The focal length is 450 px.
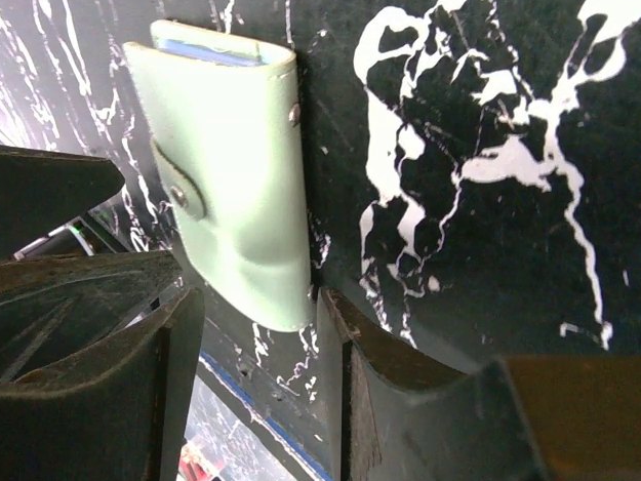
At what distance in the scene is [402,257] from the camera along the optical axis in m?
0.137

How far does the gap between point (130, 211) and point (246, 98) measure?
213 millimetres

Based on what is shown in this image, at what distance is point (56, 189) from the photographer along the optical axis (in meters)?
0.162

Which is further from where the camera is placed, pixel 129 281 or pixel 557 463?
pixel 129 281

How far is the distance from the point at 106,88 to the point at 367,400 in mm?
222

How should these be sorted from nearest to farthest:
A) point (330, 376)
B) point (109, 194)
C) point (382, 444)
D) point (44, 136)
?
point (382, 444) → point (330, 376) → point (109, 194) → point (44, 136)

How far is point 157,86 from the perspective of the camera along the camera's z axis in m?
0.143

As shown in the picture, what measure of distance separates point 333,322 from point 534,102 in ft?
0.206

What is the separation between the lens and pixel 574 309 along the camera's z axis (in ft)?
0.349

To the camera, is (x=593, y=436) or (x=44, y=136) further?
(x=44, y=136)

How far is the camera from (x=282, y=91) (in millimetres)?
120

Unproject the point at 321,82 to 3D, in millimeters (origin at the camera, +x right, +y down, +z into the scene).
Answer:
(0, -44, 123)

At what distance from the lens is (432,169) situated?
4.46 inches

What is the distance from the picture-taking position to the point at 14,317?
0.113 meters

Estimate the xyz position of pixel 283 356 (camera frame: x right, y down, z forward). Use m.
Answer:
(-0.021, 0.063, 0.240)

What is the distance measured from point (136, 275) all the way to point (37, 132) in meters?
0.331

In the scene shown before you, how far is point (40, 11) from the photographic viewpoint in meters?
0.233

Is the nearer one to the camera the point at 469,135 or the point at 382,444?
the point at 382,444

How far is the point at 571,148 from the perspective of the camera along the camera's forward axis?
8.9cm

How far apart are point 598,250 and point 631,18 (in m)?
0.044

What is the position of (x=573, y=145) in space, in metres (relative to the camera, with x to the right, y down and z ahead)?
(0.048, -0.018, 0.089)

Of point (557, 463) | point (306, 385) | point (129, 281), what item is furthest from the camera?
point (306, 385)

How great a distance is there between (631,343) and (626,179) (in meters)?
0.038
